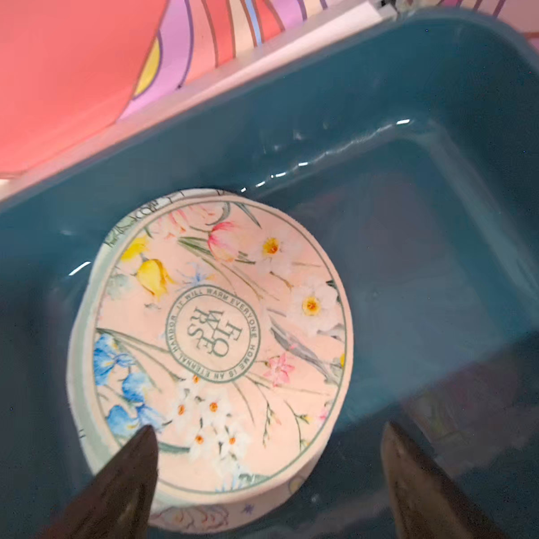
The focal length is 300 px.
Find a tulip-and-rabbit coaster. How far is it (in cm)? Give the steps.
Pixel: (210, 349)
Opposite edges: (74, 324), (340, 404)
Size in pixels = √((340 − 74)² + (404 − 324)²) = 278 px
Physical size ≈ 19.2 cm
Distance from the camera = focal length × physical size / size in pixels = 300 × 19.2 / 278 = 20.7 cm
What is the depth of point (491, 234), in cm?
19.8
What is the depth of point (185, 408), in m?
0.190
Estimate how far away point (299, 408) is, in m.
0.180
